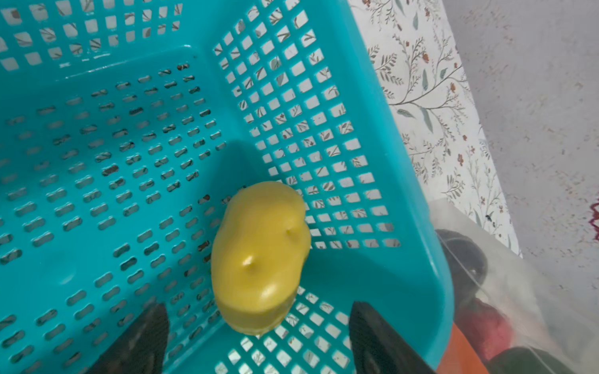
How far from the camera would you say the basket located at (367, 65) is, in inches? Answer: ~5.9 inches
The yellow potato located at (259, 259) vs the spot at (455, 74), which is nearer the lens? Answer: The yellow potato located at (259, 259)
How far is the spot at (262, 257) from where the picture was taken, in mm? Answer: ~160 millimetres
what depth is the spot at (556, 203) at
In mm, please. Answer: ~530 millimetres
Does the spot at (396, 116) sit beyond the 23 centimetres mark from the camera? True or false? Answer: True
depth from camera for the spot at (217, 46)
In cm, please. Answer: ~18.0 centimetres
